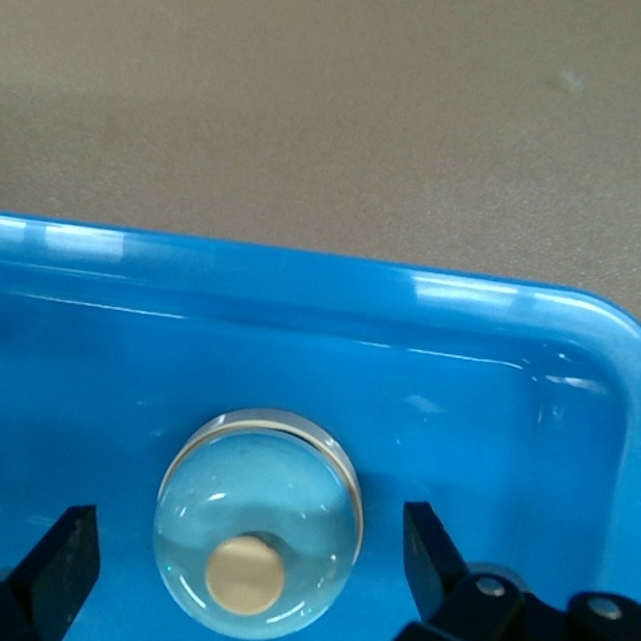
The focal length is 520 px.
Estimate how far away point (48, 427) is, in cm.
17.2
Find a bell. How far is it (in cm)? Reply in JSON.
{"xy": [258, 520], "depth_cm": 13.5}
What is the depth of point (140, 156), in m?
0.16
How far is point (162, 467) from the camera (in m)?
0.17
